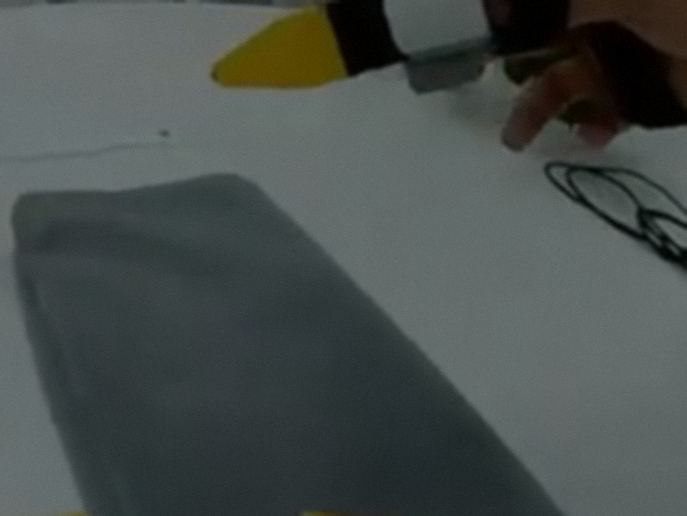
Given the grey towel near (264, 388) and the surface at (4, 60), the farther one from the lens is the surface at (4, 60).
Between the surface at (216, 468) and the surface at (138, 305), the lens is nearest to the surface at (216, 468).
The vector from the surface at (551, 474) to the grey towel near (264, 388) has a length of 0.17m.
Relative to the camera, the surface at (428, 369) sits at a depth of 0.31m.
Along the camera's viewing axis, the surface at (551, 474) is 0.30m out.
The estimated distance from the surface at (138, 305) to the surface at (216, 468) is 0.11m.
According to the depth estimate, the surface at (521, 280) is 0.46m from the camera.
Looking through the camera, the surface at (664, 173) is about 0.92m away.
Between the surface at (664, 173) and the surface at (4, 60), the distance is 1.07m.
